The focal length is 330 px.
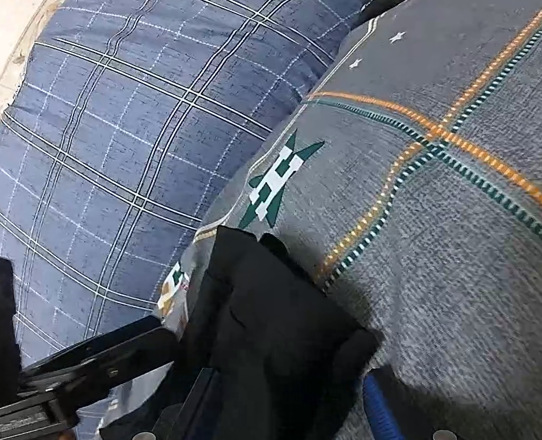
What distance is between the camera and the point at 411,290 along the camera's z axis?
11.7cm

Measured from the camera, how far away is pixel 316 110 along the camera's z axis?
11.00 inches

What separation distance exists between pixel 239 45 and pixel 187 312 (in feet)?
1.107

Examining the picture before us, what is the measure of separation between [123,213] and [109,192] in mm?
38

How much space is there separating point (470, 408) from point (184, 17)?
1.637 feet

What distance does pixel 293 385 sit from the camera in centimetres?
12.5

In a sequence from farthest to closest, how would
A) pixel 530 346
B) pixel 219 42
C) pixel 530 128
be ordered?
1. pixel 219 42
2. pixel 530 128
3. pixel 530 346

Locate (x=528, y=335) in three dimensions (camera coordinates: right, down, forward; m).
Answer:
(0.080, 0.031, 0.074)

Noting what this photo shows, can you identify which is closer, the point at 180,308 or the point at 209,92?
the point at 180,308

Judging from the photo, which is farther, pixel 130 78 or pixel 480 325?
pixel 130 78

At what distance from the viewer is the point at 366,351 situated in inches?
4.64

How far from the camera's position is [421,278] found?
116mm

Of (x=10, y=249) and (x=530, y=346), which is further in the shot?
(x=10, y=249)

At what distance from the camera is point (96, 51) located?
0.395 m

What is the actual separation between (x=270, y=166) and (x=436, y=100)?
167 millimetres

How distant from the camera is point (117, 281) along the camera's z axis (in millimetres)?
458

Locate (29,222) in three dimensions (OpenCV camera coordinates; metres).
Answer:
(-0.396, -0.020, 0.440)

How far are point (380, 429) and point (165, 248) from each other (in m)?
0.417

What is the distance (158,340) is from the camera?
15.2 centimetres

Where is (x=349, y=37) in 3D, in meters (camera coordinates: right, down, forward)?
(0.087, -0.223, 0.342)

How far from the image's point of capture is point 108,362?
0.433ft

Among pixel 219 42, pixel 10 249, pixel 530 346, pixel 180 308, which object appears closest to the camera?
pixel 530 346

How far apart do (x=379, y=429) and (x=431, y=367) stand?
2.9 cm
